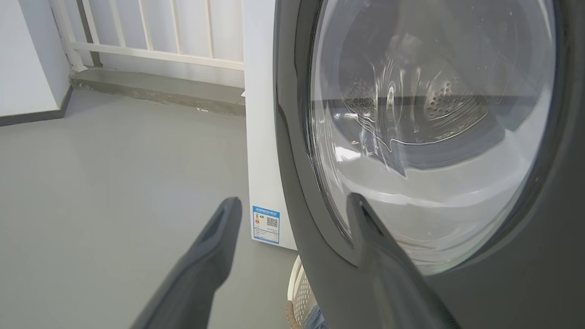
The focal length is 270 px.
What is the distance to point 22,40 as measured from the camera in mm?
949

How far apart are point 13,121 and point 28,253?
31.48 inches

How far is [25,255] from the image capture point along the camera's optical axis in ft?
1.948

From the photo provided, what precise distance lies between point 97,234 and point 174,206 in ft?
0.602

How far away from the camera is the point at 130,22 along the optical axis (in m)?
1.206

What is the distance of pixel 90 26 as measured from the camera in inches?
49.54

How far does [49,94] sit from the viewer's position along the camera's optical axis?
3.527ft

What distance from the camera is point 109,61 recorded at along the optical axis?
1.397 meters

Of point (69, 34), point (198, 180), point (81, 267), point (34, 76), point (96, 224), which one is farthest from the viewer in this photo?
point (69, 34)

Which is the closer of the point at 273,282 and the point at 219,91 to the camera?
the point at 273,282

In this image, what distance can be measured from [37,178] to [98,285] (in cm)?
50.7

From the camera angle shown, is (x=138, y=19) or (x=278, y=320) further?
(x=138, y=19)

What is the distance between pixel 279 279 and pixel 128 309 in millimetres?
295

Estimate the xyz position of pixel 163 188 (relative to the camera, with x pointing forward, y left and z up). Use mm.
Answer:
(807, 386, -73)

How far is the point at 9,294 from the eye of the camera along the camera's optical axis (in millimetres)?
520

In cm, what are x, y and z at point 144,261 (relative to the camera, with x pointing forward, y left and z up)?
(60.2, 32.9, -21.7)

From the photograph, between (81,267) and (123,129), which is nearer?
(81,267)

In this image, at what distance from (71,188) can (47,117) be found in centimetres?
56.8

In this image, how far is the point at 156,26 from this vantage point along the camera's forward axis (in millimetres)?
1189

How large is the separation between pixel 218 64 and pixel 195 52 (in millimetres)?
126

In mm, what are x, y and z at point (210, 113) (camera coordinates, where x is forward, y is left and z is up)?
(1268, 390, 240)

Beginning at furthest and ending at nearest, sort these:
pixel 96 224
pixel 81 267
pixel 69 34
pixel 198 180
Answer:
pixel 69 34 → pixel 198 180 → pixel 96 224 → pixel 81 267

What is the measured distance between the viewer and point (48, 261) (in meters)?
0.588
